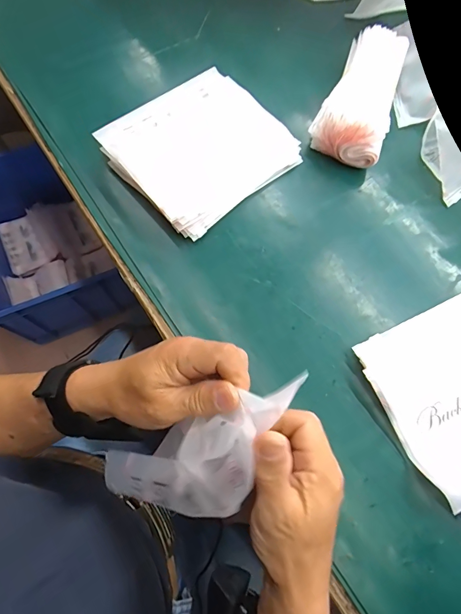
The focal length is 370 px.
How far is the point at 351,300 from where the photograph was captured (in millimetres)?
416

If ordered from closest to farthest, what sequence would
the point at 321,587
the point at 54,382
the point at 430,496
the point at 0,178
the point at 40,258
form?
the point at 321,587 < the point at 54,382 < the point at 430,496 < the point at 0,178 < the point at 40,258

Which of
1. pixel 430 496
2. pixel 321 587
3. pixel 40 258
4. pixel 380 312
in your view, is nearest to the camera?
pixel 321 587

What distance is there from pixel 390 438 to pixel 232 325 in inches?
7.78

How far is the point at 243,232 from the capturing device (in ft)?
1.433

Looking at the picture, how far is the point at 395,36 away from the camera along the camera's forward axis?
507mm

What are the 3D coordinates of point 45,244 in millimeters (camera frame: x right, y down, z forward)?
(-606, -205, 1200)

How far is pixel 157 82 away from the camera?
52.0 cm

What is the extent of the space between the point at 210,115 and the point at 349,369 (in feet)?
1.174

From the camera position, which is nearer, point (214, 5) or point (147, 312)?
point (147, 312)

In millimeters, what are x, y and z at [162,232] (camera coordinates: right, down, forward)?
(-80, -86, 431)

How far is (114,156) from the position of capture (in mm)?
426

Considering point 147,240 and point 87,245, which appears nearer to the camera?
point 147,240

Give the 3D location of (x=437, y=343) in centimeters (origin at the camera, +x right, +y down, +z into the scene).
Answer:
(22.2, 3.9, 39.5)

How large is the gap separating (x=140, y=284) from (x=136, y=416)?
0.587 feet

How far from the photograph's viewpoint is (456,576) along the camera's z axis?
326 millimetres

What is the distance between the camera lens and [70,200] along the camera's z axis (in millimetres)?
1204

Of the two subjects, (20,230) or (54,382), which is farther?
(20,230)

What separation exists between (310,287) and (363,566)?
0.892 ft

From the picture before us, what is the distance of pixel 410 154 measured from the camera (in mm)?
501

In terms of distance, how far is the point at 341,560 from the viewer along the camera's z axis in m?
0.329

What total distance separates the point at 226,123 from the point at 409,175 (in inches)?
9.90

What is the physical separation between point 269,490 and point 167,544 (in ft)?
0.797
